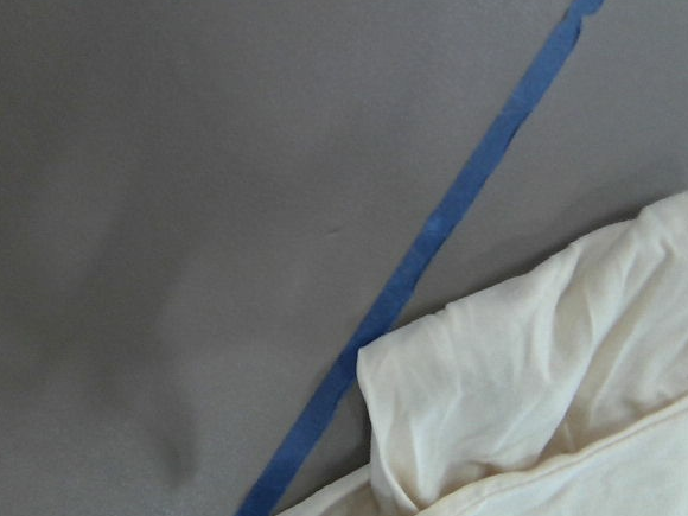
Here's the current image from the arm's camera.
<question>closer to camera: point 147,260 or point 454,99?</question>
<answer>point 147,260</answer>
<question>Give me the depth of point 293,122. (Unit: cm) A rough figure will do. Number only.</question>
<answer>15</answer>
<question>Depth-wise, point 628,161 or point 388,102: which comes first?</question>
<answer>point 388,102</answer>
<question>Quick one: depth of point 303,197? (Unit: cm) A rough figure will do. Number only.</question>
<answer>15</answer>
